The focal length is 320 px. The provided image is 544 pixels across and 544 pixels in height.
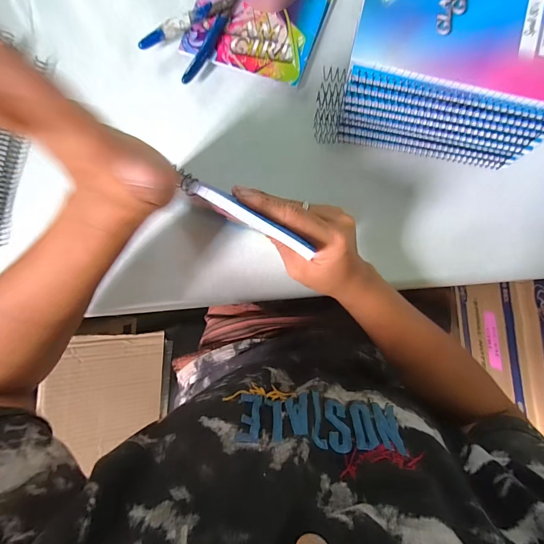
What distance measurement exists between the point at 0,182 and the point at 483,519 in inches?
21.16

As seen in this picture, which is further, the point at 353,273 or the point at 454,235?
the point at 454,235

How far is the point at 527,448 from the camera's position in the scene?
24.2 cm

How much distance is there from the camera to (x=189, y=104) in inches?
14.51

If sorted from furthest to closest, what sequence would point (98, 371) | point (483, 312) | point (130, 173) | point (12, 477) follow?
point (483, 312)
point (98, 371)
point (12, 477)
point (130, 173)

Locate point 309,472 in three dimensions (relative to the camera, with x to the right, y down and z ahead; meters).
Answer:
(0.025, 0.125, 0.212)

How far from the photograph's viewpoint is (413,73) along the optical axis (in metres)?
0.254

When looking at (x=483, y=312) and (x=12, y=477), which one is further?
(x=483, y=312)

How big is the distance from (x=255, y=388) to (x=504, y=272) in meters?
0.295

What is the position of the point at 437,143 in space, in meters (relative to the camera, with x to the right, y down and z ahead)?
(0.179, -0.140, 0.317)

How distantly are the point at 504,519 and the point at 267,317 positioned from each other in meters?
0.324

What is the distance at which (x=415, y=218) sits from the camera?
34.6 centimetres

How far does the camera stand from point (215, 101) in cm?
36.8

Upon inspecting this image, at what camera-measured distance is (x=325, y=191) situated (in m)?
0.365

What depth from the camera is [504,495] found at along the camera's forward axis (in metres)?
0.205

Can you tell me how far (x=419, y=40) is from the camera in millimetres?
253

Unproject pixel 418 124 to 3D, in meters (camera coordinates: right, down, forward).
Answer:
(0.149, -0.151, 0.299)

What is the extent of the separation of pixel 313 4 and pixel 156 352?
57.5cm

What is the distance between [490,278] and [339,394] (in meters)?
0.215

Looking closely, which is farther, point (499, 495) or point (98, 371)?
point (98, 371)

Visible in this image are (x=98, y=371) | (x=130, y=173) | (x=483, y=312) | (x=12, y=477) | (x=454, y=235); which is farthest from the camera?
(x=483, y=312)

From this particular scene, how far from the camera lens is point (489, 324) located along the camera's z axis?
78.0 centimetres

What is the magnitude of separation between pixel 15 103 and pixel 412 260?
0.340 metres
